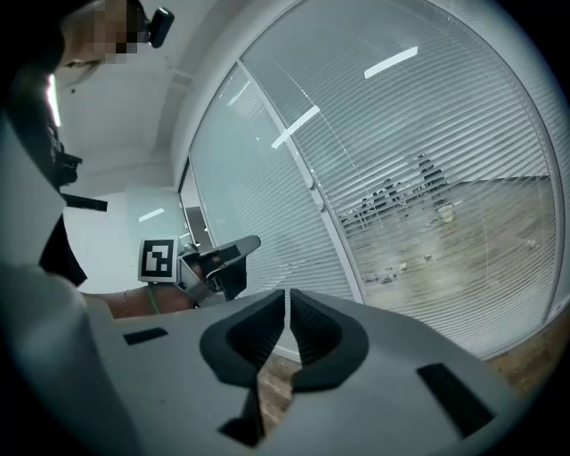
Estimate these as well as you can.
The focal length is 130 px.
What is the distance between the camera and the surface at (279, 164)?
A. 108.7 centimeters
B. 188.7 centimeters
C. 62.6 centimeters
D. 36.1 centimeters
C
Camera distance of the surface at (179, 293)?
A. 15.4 centimeters
B. 8.6 centimeters
A
Distance to the surface at (165, 169) exceeds distance to the surface at (246, 227) by how much?
A. 44.6 centimeters
B. 64.5 centimeters
C. 93.2 centimeters
C
I'd like to know the distance between the surface at (343, 135) and the surface at (366, 247).
A. 23.5 centimeters
B. 42.8 centimeters
B
Looking at this photo, what's the depth of the surface at (366, 247)?
A. 214.3 centimeters
B. 99.1 centimeters
C. 45.8 centimeters
C
How far does the camera sit from the surface at (321, 194)?
A. 50.8 centimeters
B. 107.4 centimeters
A
Distance between the surface at (179, 293) and the surface at (279, 164) please
A. 235.8 centimeters
B. 122.1 centimeters
C. 63.2 centimeters
D. 455.4 centimeters
C
